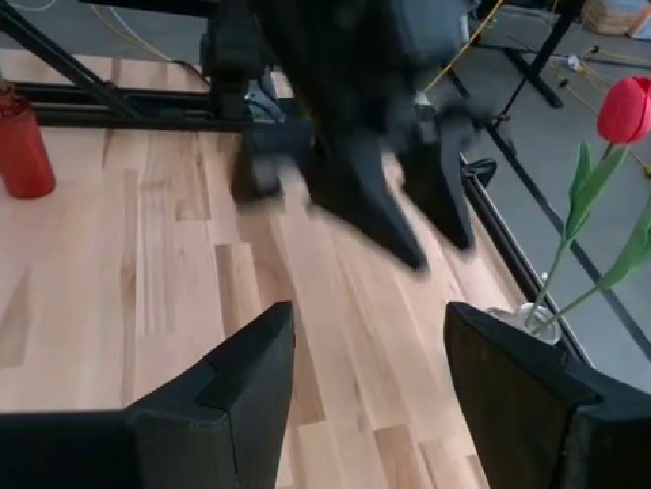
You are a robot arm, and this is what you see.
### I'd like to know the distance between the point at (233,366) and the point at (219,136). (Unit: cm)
Around 64.8 centimeters.

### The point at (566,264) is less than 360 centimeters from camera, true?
Yes.

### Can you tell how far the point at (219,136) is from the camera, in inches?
Around 26.5 inches.

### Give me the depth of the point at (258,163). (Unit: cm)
Around 21.3 centimeters.

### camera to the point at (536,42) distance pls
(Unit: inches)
Around 139.5 inches.

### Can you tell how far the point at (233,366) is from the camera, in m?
Around 0.070 meters.

